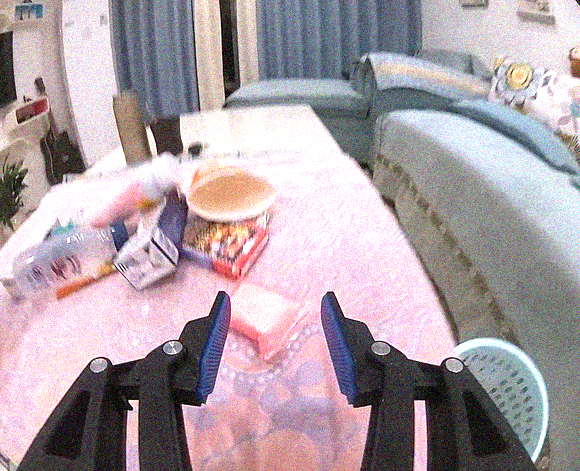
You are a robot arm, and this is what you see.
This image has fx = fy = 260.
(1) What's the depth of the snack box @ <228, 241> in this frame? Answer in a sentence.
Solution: That's 24.7 cm.
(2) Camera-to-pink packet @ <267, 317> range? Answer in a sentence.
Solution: The camera is 17.5 cm from the pink packet @ <267, 317>.
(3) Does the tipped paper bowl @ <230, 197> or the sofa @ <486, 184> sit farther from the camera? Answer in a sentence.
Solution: The sofa is deeper.
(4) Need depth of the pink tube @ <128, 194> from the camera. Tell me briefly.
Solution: About 24.4 cm from the camera.
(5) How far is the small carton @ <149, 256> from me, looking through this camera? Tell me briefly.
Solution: Around 19.9 cm.
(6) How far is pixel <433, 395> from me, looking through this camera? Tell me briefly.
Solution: Close to 6.3 cm.
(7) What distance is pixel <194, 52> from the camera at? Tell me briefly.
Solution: Approximately 168.9 cm.
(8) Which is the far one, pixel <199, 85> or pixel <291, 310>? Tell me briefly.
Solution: Pixel <199, 85>, I'd say.
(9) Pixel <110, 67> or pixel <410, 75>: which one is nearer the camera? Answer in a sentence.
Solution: That would be pixel <410, 75>.
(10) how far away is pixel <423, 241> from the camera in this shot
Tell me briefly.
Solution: 74.3 cm from the camera.
